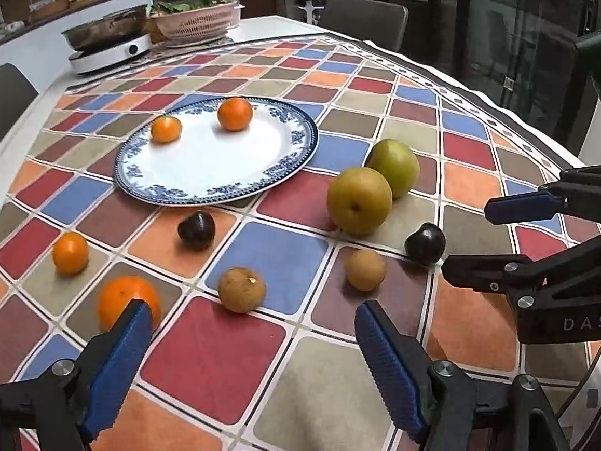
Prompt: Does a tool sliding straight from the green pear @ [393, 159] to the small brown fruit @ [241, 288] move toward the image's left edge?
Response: yes

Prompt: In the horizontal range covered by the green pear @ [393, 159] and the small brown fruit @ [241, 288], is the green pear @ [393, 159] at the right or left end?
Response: right

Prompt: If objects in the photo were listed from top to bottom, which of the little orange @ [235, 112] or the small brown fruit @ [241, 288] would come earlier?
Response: the little orange

